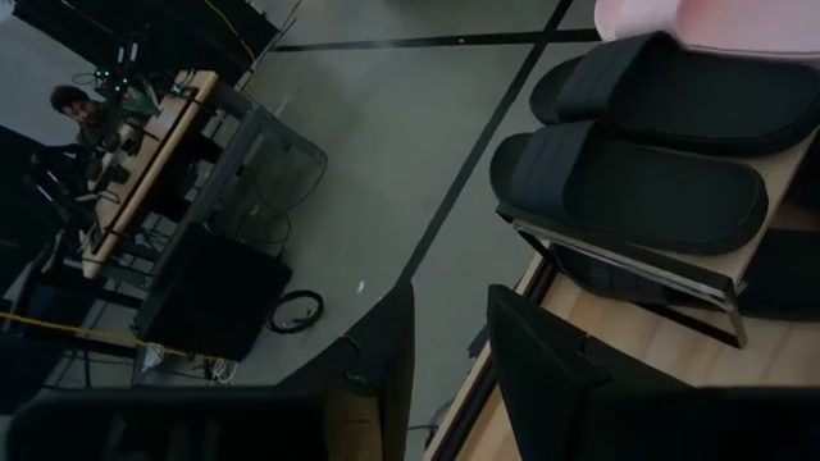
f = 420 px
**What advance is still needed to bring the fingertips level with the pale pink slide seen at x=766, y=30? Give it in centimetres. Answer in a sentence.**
To be level with the pale pink slide seen at x=766, y=30, the gripper must still advance 27.3 centimetres.

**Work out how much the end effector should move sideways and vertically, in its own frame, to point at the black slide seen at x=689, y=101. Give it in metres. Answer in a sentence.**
The alignment correction needed for the black slide seen at x=689, y=101 in the tool frame is 0.222 metres to the right and 0.043 metres up.

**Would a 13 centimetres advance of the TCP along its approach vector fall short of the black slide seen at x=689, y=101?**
Yep.

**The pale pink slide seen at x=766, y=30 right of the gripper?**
Yep.

